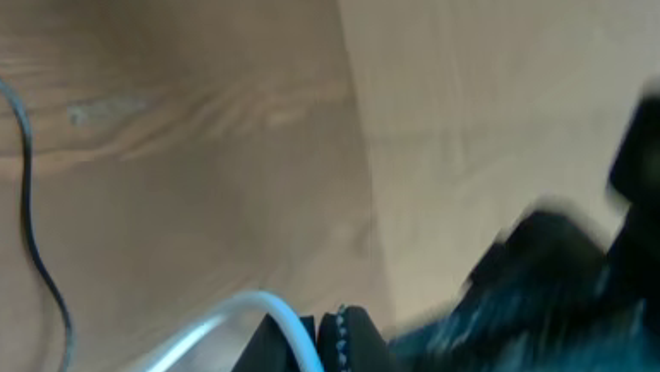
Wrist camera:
Guess how far the surface at (x=158, y=98) is from the lens. Reply in plain English. Answer: The camera is separated from the surface at (x=158, y=98) by 51.1 centimetres.
Give me the depth of the surface at (x=455, y=352). Reply in plain English. Answer: The z-distance from the camera to the surface at (x=455, y=352) is 14.7 centimetres.
distance from camera to the surface at (x=405, y=203)? Reply in plain English. Answer: The depth of the surface at (x=405, y=203) is 90.1 centimetres.
